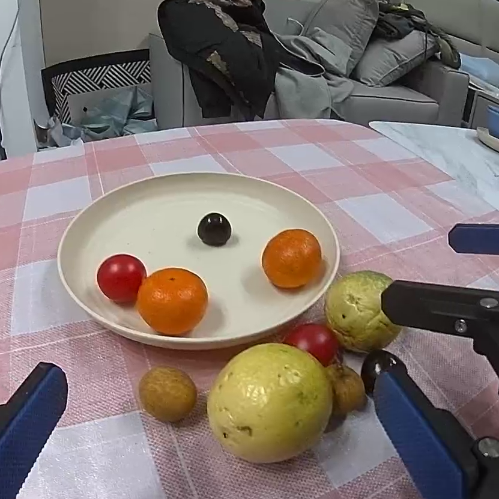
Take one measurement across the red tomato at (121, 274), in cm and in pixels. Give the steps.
Actual span ≈ 3.0 cm
Edge pixels: (110, 299), (130, 255)
Span in pixels = √((130 - 110)² + (299 - 255)²) = 48 px
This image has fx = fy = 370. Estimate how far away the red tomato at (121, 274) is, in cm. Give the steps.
Distance from the camera = focal length × actual span / span in pixels = 370 × 3.0 / 48 = 23.1 cm
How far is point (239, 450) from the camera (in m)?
0.133
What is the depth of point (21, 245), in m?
0.288
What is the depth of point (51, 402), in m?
0.098
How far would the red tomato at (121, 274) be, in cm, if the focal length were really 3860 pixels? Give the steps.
Distance from the camera = focal length × actual span / span in pixels = 3860 × 3.0 / 48 = 241.2 cm
